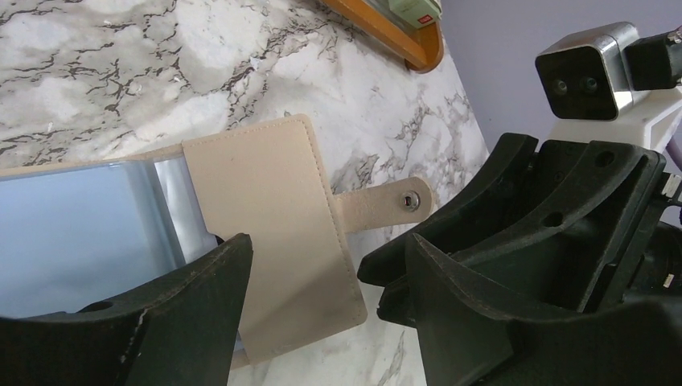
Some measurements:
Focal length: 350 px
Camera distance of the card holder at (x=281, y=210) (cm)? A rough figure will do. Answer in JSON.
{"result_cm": 16}
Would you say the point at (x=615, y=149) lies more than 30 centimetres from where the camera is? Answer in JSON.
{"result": false}
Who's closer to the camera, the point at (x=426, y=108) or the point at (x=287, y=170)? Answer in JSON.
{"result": "point at (x=287, y=170)"}
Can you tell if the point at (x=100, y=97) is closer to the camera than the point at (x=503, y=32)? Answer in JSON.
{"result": true}
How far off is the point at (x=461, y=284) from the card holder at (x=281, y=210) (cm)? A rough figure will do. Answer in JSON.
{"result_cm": 9}
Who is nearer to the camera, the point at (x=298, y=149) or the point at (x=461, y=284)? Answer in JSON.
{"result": "point at (x=461, y=284)"}
